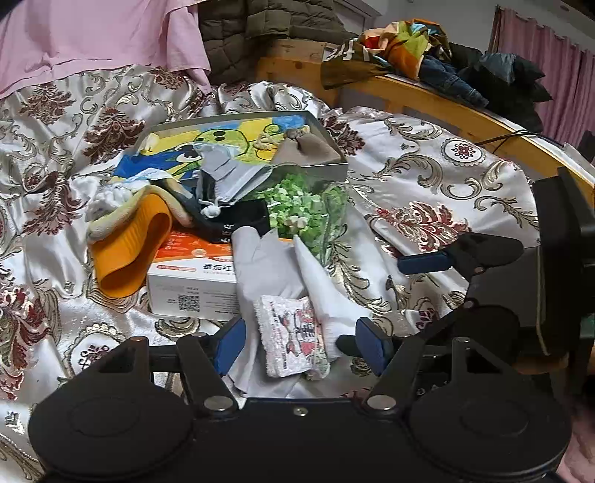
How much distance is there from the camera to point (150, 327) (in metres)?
0.19

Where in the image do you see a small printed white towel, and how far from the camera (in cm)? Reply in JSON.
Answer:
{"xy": [292, 336], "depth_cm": 17.6}

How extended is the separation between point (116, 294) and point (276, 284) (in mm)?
149

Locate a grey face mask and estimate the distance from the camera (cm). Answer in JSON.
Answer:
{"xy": [227, 178], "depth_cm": 26.9}

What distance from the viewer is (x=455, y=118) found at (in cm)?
49.5

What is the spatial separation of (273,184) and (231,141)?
0.23m

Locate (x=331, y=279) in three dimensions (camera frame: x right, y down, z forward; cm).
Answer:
(3.1, 2.4, 28.3)

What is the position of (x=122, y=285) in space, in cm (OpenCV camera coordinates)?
(-16.2, 2.6, 21.3)

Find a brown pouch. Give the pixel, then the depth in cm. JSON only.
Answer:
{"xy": [305, 152], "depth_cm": 42.3}

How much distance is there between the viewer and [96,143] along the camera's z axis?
41.5 cm

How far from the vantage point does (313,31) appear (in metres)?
0.71

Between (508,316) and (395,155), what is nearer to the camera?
(508,316)

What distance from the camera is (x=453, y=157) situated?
1.379ft

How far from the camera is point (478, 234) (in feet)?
0.70

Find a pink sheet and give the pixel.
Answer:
(93,37)

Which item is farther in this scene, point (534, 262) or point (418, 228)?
point (418, 228)

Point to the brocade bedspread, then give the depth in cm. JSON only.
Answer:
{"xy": [428, 178], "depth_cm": 44.6}

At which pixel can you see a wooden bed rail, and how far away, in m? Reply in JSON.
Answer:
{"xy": [428, 100], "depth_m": 0.516}

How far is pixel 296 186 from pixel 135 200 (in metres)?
0.20

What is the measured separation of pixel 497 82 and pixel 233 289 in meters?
0.64

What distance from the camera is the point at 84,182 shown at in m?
0.36

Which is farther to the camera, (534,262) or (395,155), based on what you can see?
(395,155)

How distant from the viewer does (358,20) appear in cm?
159.5
